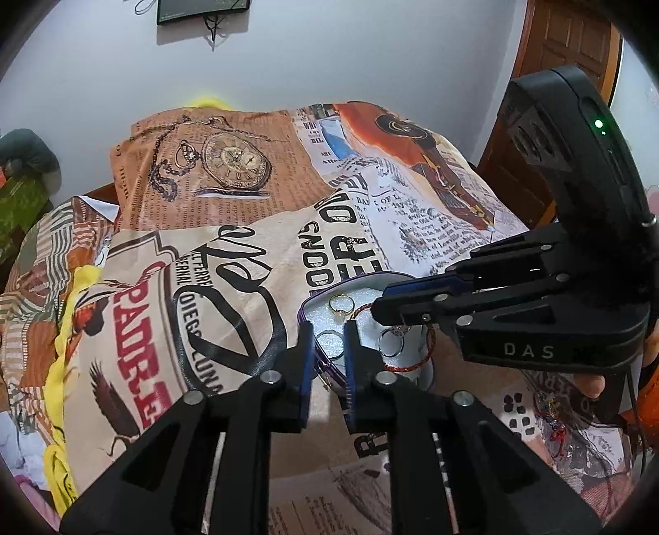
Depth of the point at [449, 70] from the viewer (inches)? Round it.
46 inches

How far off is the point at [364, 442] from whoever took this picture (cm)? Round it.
14 centimeters

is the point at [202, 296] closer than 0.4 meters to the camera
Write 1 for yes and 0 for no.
1

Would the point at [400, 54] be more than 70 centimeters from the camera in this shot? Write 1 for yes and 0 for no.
1

